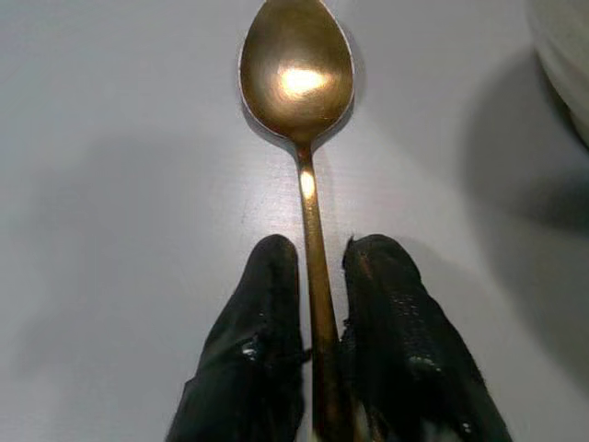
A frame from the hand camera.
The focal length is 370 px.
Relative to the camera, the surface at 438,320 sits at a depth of 2.6in.
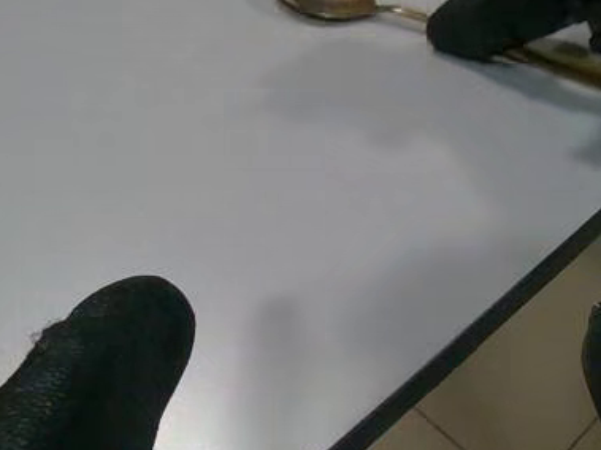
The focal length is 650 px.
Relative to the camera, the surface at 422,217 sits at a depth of 8.7in.
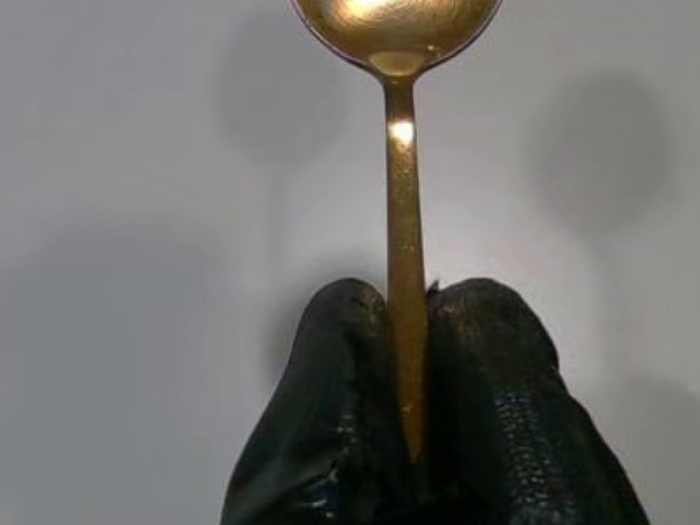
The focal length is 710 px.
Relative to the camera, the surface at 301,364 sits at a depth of 3.0in.
